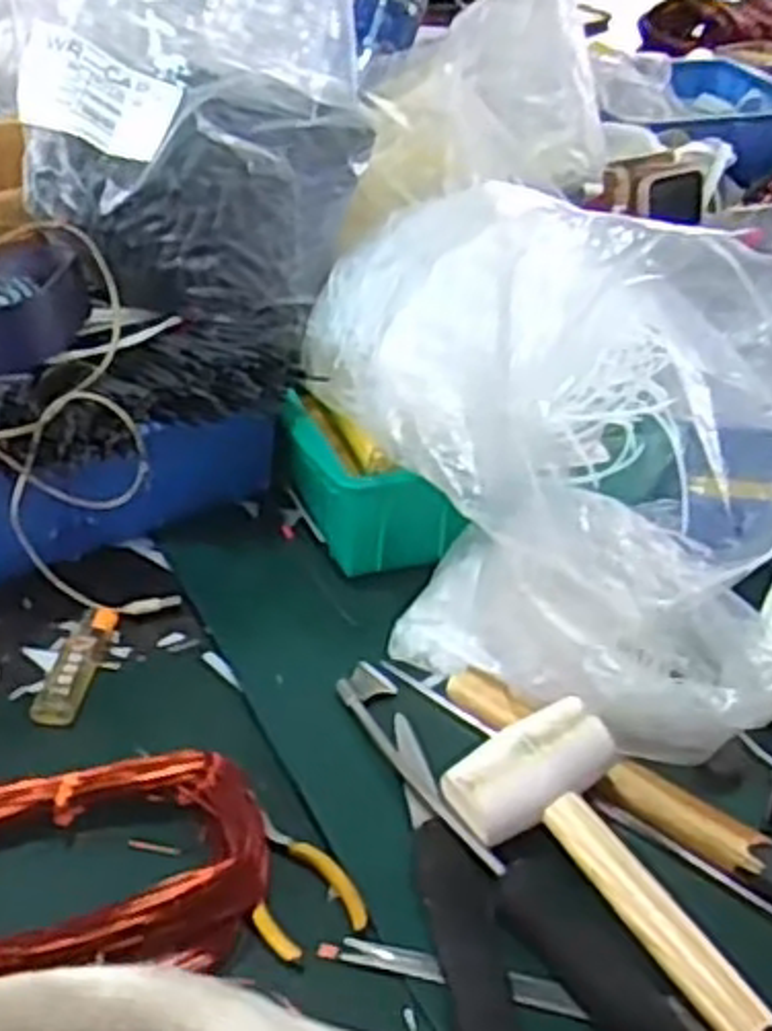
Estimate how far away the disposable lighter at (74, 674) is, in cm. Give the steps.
Edges: (103, 606), (45, 727)
Physical span: about 7.3 cm
Apparent span = sqrt((103 - 45)^2 + (727 - 606)^2) = 134 px
Focal length: about 1170 px
Distance = focal length * physical span / apparent span = 1170 * 7.3 / 134 = 63.7 cm
